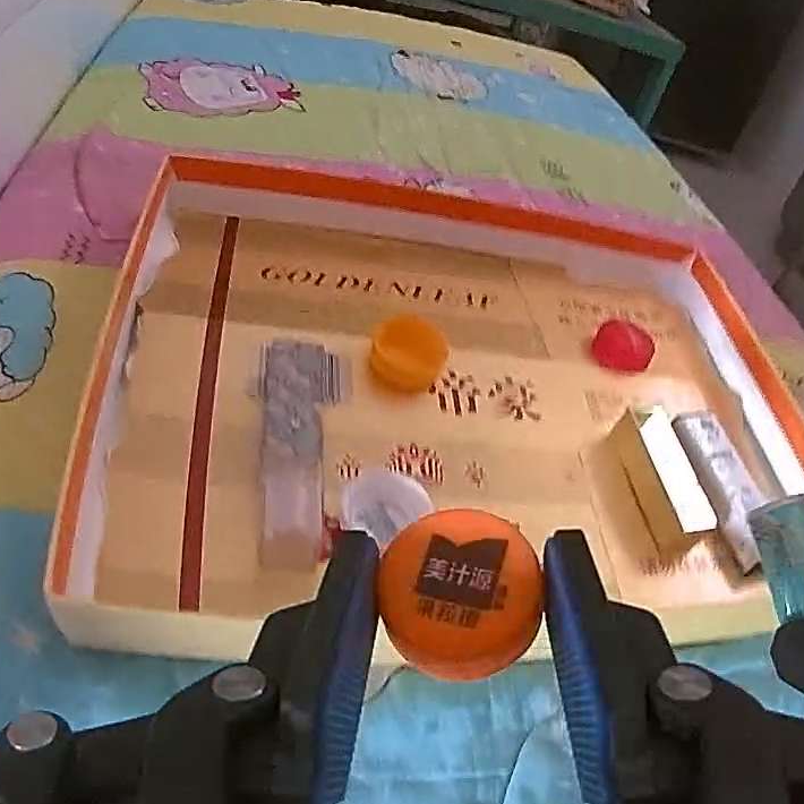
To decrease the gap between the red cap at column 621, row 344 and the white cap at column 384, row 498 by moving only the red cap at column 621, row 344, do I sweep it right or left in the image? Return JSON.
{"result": "left"}
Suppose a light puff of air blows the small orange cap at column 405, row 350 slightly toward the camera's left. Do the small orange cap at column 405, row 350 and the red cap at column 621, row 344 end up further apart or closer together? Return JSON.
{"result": "further apart"}
